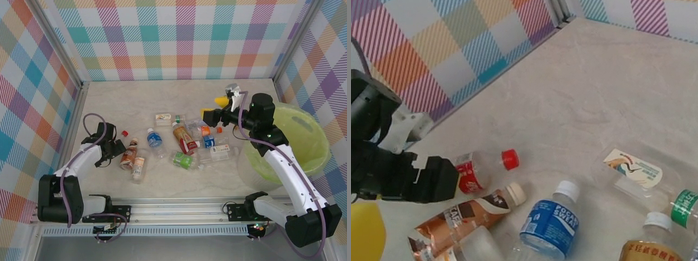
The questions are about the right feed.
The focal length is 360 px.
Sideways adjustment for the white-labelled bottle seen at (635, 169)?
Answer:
The off-center distance of the white-labelled bottle seen at (635, 169) from the gripper centerline is 9.7 centimeters right.
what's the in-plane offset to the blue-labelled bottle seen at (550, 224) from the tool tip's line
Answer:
Getting the TCP in line with the blue-labelled bottle seen at (550, 224) takes 0.7 centimeters left and 25.8 centimeters down.
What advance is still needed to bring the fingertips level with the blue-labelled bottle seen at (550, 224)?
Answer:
In the gripper's forward direction, the gap from the tips to the blue-labelled bottle seen at (550, 224) measures 23.3 centimeters.
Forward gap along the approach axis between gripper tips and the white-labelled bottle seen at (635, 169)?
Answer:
Along the gripper's pointing direction, the white-labelled bottle seen at (635, 169) lies ahead of the fingertips by 27.7 centimeters.
